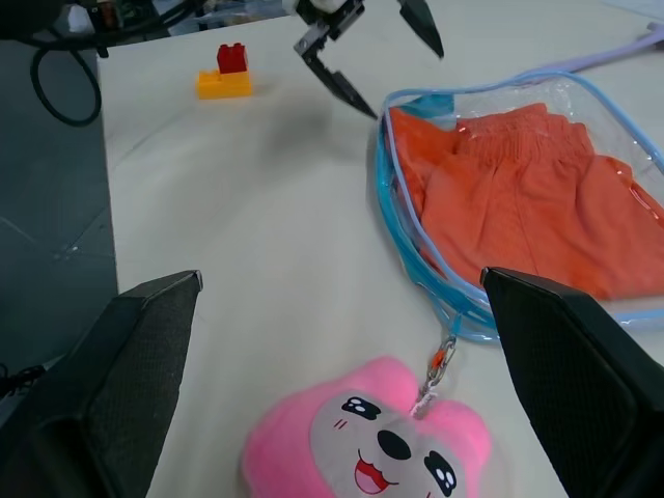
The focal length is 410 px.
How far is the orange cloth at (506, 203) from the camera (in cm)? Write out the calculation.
True span ~ 16.7 cm
Endpoints: (415, 207), (652, 198)
Apparent span = sqrt((652 - 415)**2 + (207 - 198)**2) = 237 px
Depth = focal length * true span / apparent span = 410 * 16.7 / 237 = 28.9 cm
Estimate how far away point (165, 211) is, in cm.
33.5
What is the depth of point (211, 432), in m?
0.213
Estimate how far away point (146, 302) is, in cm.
7.4
